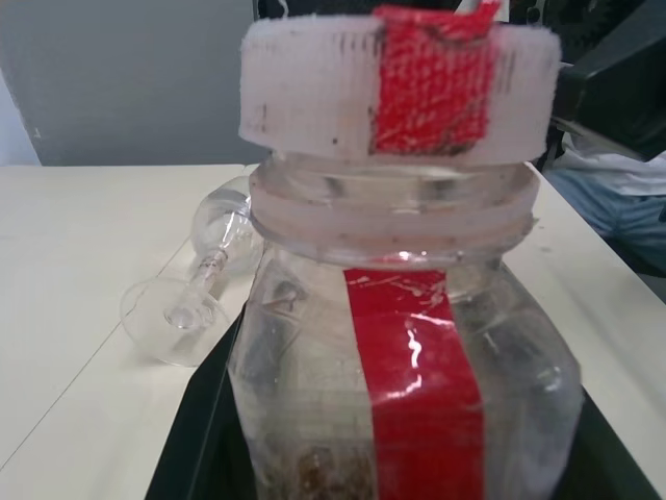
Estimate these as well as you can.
Which is nearest the camera out of the point at (11, 126) and the point at (197, 309)?
The point at (197, 309)
Which is nearest the camera out of the point at (110, 378) and the point at (608, 269)?
The point at (110, 378)
How far away from the viewer does the point at (126, 381) sit (cm)?
27.2 cm
